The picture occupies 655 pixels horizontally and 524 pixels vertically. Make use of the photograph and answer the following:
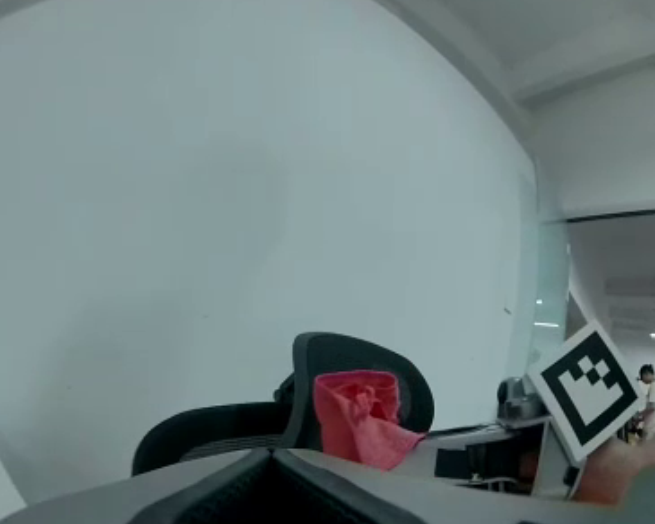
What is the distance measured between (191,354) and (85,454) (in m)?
0.32

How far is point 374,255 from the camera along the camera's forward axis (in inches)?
31.15

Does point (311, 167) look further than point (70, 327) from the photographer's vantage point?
Yes

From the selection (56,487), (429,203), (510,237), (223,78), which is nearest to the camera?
(56,487)

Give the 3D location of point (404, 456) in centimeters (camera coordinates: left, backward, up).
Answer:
(-6.1, -16.1, -13.2)

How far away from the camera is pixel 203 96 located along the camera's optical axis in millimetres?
582

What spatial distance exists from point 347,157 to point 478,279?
29.23 inches

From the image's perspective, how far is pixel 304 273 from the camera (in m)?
0.66

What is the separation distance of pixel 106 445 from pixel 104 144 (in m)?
0.65

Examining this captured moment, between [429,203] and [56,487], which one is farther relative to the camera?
[429,203]

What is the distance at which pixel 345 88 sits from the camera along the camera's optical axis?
83.5 cm

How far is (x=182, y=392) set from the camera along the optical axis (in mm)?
459

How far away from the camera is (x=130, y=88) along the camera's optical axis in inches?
19.13

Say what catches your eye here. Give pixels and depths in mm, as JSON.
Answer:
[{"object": "cloth", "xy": [359, 415], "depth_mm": 172}, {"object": "chair", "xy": [309, 406], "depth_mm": 203}]

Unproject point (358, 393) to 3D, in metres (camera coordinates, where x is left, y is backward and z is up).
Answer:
(-0.026, -0.188, -0.097)

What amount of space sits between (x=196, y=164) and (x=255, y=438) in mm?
558

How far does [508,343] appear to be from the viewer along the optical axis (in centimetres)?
124.8

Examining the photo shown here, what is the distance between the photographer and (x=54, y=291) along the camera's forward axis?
13.85 inches
